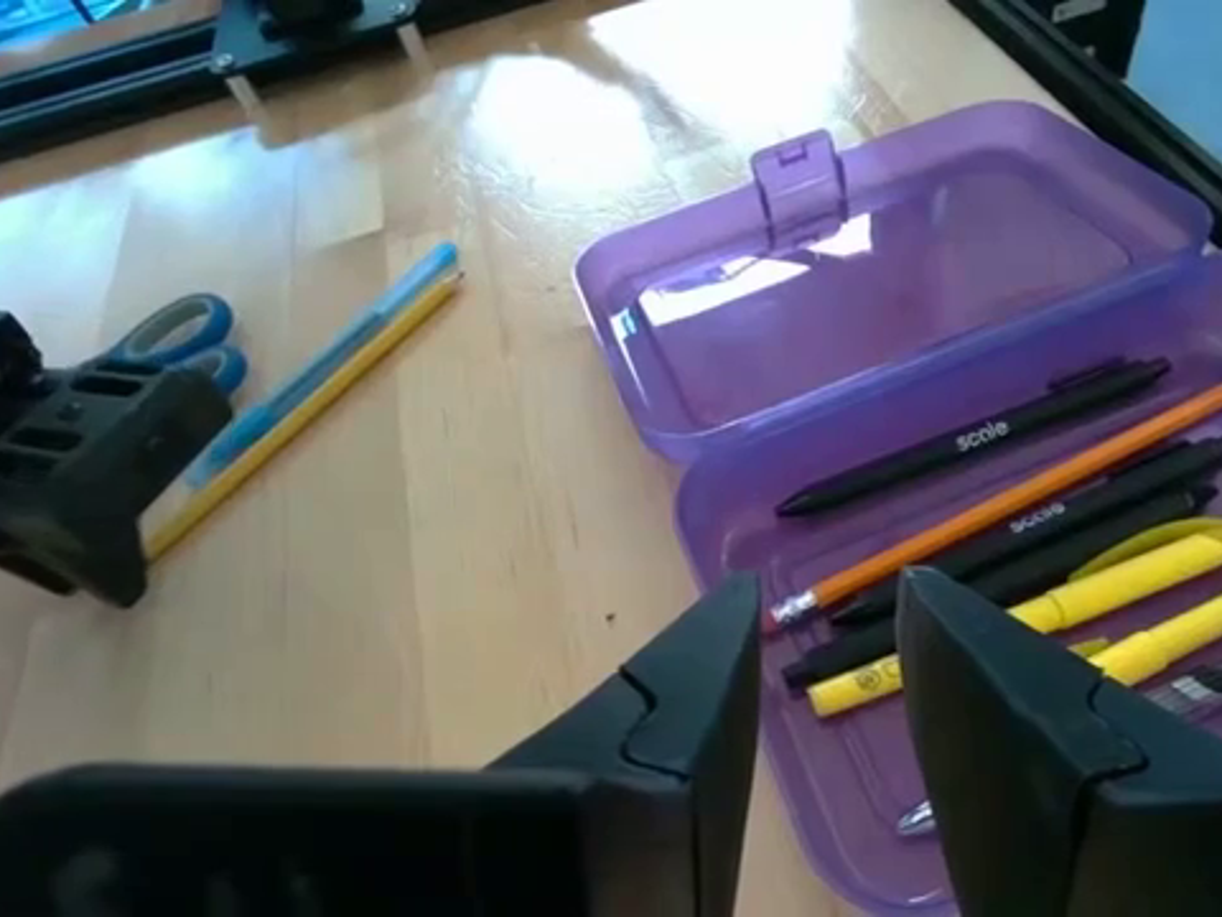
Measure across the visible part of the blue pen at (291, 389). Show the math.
Physical size ≈ 15.1 cm
Edge pixels: (186, 479), (456, 250)
Apparent size = sqrt((456 - 186)^2 + (479 - 250)^2) = 354 px
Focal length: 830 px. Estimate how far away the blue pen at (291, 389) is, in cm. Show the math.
Distance from the camera = focal length * physical size / apparent size = 830 * 15.1 / 354 = 35.4 cm
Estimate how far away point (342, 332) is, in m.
0.37
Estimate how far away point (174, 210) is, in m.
0.45
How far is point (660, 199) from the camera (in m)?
0.40
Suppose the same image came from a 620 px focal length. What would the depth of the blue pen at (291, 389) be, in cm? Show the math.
Distance from the camera = focal length * physical size / apparent size = 620 * 15.1 / 354 = 26.4 cm
